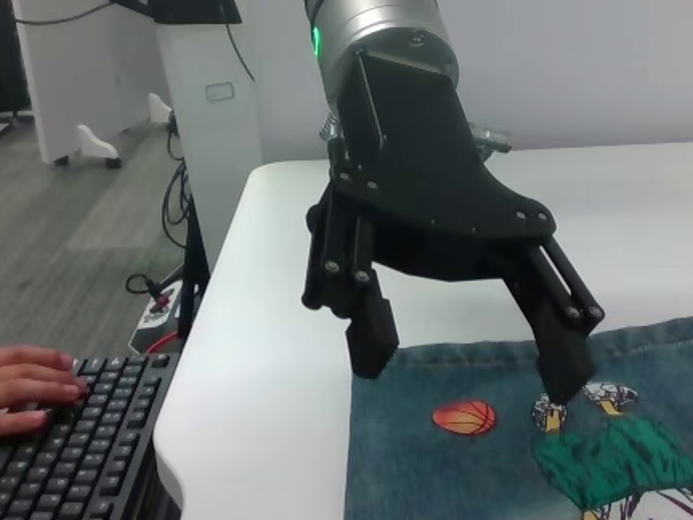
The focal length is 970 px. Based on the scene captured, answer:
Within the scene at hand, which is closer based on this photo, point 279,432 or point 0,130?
point 279,432

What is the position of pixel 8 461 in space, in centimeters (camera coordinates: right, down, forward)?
(-24.9, 14.8, 72.3)

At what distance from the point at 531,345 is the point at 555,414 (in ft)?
0.189

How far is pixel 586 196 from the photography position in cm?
66.3

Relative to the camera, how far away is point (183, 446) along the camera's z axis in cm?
43.9

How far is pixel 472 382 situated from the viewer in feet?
1.520

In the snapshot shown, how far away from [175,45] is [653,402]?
1.248 metres

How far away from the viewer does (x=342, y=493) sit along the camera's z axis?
40.6 centimetres

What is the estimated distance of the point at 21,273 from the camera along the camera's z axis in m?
2.554

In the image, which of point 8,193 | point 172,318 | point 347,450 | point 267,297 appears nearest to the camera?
point 347,450

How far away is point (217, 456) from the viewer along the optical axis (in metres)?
0.431

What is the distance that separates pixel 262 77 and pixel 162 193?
2.326 metres

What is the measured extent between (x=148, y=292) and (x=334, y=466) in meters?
2.038

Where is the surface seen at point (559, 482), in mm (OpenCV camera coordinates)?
(84, 88, 395)

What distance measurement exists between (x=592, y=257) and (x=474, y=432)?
0.181 meters

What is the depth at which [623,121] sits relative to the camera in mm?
780

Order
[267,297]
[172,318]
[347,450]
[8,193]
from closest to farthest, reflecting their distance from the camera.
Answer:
[347,450] → [267,297] → [172,318] → [8,193]

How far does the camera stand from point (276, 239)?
64.3 cm

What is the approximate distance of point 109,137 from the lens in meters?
3.482

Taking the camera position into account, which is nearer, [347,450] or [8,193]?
[347,450]

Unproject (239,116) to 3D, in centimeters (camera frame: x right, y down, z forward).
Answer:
(-17.6, -23.7, 158.7)

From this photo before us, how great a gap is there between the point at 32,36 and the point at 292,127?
246.8cm

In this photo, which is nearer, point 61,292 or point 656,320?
point 656,320
